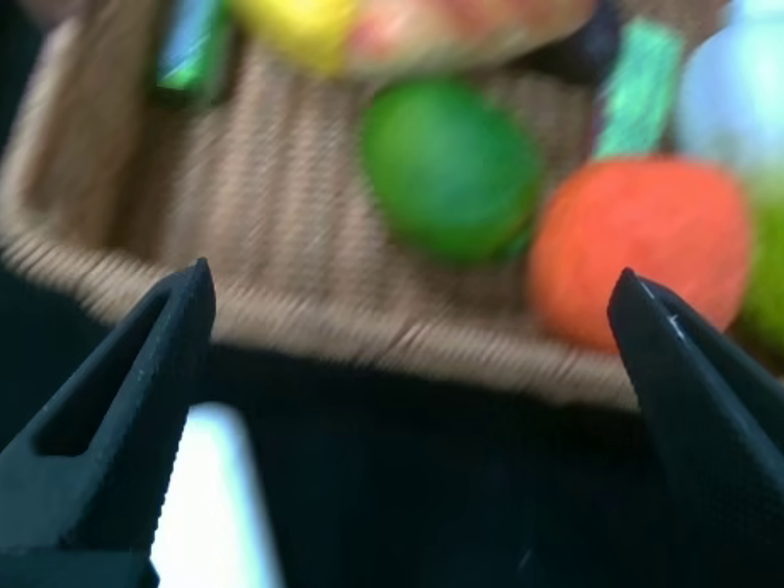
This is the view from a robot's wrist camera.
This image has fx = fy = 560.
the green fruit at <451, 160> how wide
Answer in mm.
66mm.

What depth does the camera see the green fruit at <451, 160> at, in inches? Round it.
8in.

